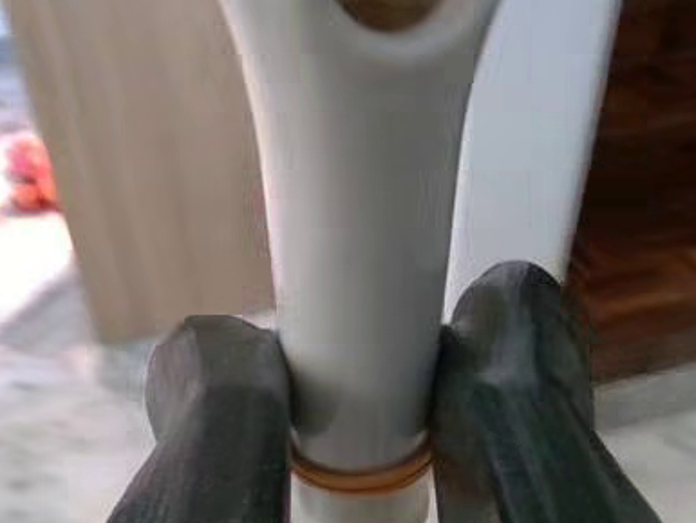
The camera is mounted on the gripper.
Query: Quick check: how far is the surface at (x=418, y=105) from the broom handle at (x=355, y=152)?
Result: It comes to 0.007 metres.
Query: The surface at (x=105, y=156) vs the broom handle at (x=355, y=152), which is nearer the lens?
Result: The closer one is the broom handle at (x=355, y=152).
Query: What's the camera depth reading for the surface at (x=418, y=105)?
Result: Depth: 0.069 metres.
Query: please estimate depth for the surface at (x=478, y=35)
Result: The depth is 0.071 metres.
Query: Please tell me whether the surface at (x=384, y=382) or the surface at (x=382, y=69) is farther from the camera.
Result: The surface at (x=384, y=382) is deeper.
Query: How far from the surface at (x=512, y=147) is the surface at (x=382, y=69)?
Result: Roughly 0.734 metres in a straight line.
